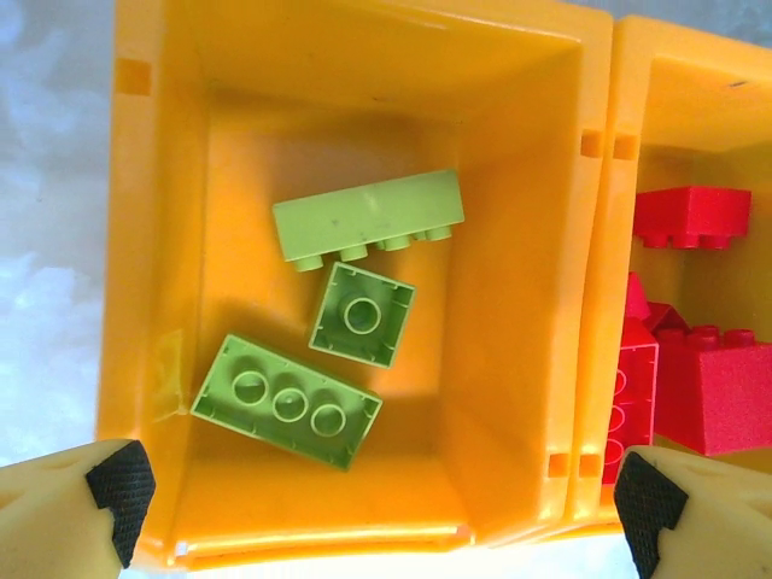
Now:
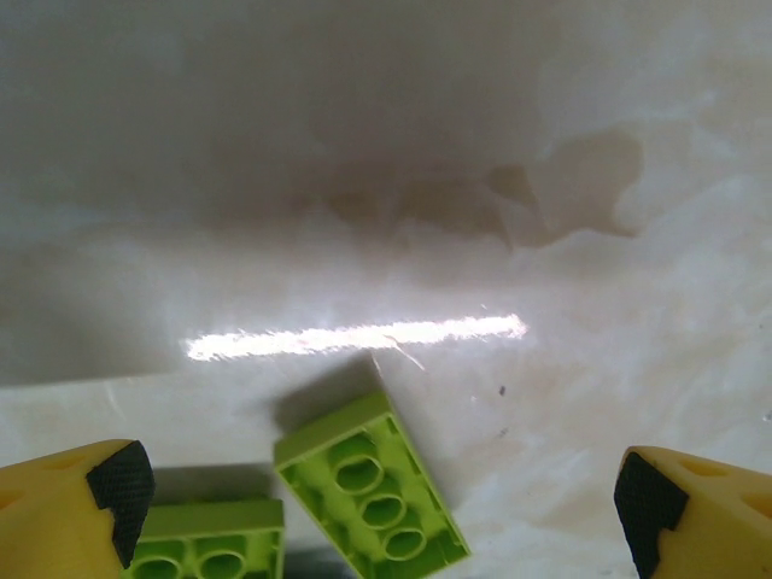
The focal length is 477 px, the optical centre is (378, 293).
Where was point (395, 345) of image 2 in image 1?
out of view
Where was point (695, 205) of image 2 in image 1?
out of view
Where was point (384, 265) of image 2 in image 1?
out of view
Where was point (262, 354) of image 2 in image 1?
out of view
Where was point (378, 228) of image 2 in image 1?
out of view
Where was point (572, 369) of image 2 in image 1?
out of view
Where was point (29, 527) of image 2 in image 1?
on the gripper
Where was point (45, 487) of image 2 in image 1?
on the gripper
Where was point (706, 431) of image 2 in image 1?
out of view
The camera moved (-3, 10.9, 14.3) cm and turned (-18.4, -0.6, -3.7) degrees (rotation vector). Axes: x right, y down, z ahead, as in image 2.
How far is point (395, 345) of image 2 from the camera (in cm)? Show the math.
Same point in image 1: out of view, so can't triangulate
Depth by eye ~ 12.1 cm
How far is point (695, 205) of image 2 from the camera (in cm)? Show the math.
Same point in image 1: out of view, so can't triangulate
Depth by eye ~ 12.3 cm
